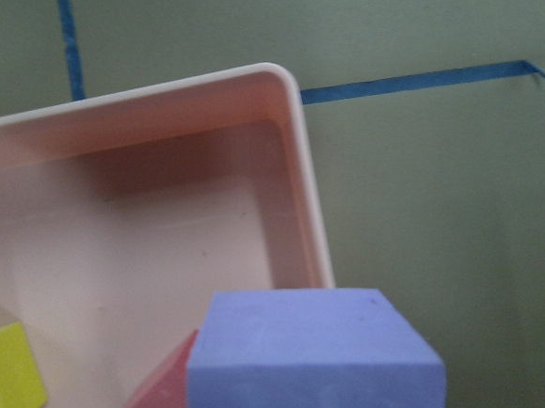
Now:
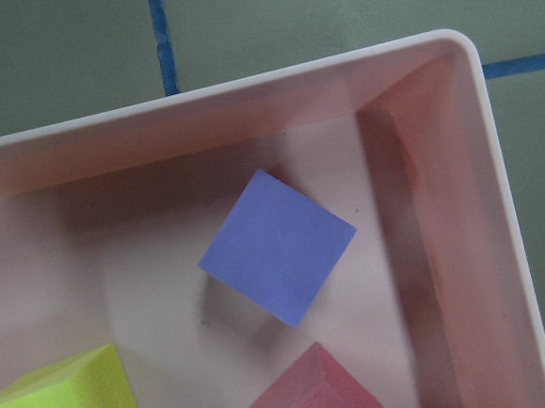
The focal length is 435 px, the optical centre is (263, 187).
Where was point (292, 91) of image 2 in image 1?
[146, 109]
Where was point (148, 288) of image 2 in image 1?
[51, 274]
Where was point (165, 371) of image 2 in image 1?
[65, 348]
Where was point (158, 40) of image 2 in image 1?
[66, 43]
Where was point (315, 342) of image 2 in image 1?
[195, 329]
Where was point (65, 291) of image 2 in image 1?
out of view
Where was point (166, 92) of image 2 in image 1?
[72, 93]
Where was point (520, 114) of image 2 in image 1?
[401, 128]
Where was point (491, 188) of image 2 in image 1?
[307, 209]
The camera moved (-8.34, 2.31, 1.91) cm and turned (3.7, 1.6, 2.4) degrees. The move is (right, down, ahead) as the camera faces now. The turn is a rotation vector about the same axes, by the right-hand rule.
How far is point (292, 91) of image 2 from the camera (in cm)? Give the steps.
Same point in image 1: (146, 109)
Lens distortion: small
Without the rotation = (146, 109) rotated by (-3.7, -1.6, -2.4) degrees = (131, 142)
Disparity in x = 131 - 292 = -161 px
Pixels from centre = 131 - 263 = -132 px
Depth = (focal length * move right - pixels from centre * move ahead) / disparity = (435 * (-8.34) - (-132) * 1.91) / (-161) = (-3627.9 - (-252.12)) / (-161) = -3375.78 / (-161) = 21.0 cm
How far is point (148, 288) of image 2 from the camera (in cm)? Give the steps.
Same point in image 1: (51, 274)
Lens distortion: small
Without the rotation = (51, 274) rotated by (-3.7, -1.6, -2.4) degrees = (37, 314)
Disparity in x = 37 - 148 = -111 px
Pixels from centre = 37 - 263 = -226 px
Depth = (focal length * move right - pixels from centre * move ahead) / disparity = (435 * (-8.34) - (-226) * 1.91) / (-111) = (-3627.9 - (-431.66)) / (-111) = -3196.24 / (-111) = 28.8 cm
